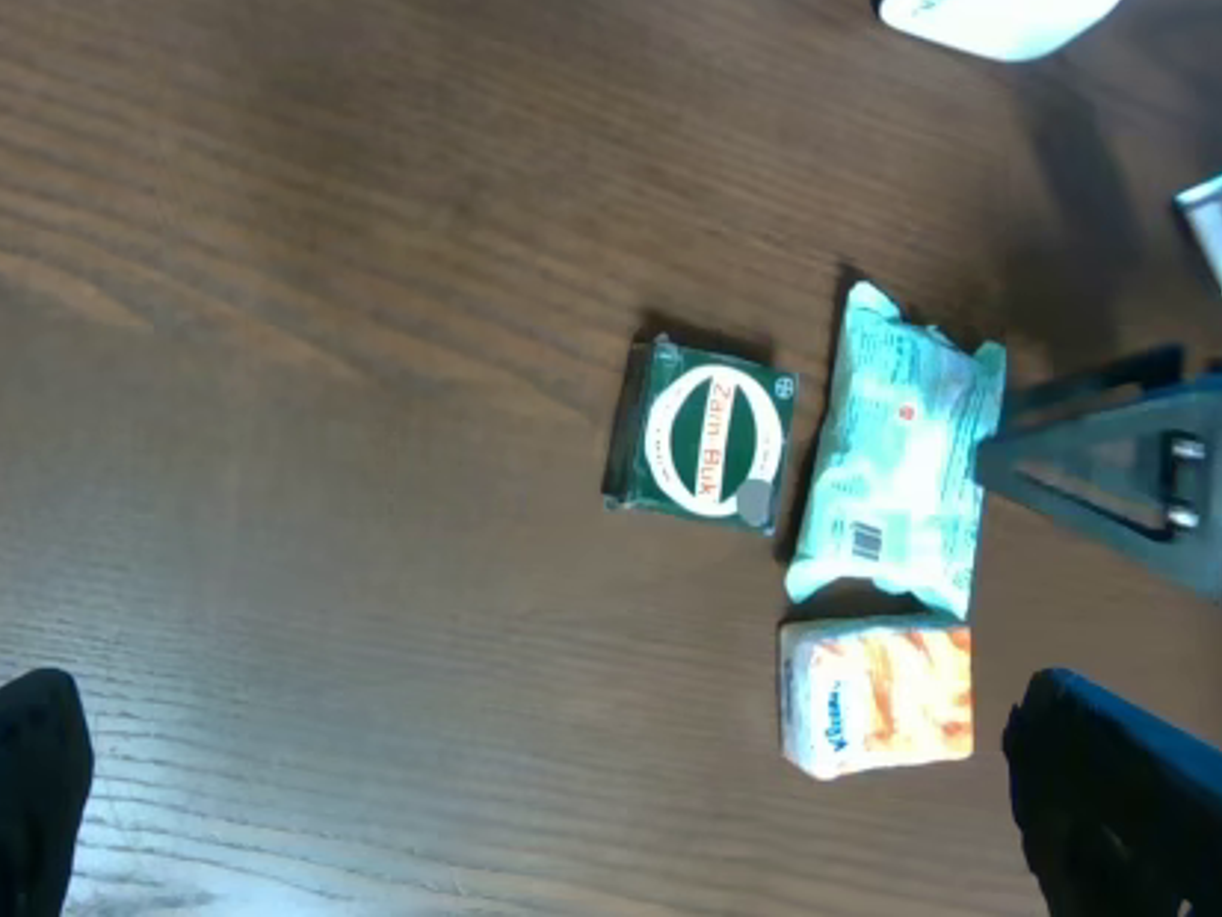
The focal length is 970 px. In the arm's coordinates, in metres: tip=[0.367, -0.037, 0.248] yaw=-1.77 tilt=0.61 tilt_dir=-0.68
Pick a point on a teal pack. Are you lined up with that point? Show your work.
Teal pack: at (892, 519)
Going straight down, the gripper lands at: (311, 536)
Gap right in the image ≈ 0.218 m
Gap up in the image ≈ 0.006 m
Image right, in the arm's axes = (cos(yaw), sin(yaw)) = (cos(-1.77), sin(-1.77)) = (-0.198, -0.980)
Image up, in the arm's axes = (-sin(yaw), cos(yaw)) = (0.980, -0.198)
Move = gap right × image right + gap up × image up = 0.218 × (-0.198, -0.980) + 0.006 × (0.980, -0.198) = (-0.037, -0.215) m
Goal = tip + move = (0.367, -0.037) + (-0.037, -0.215) = (0.330, -0.252) m
Length of the move = √((-0.037)² + (-0.215)²) = 0.218 m
Lined up (within 0.02 m)? 0.218 ≥ 0.02, so no
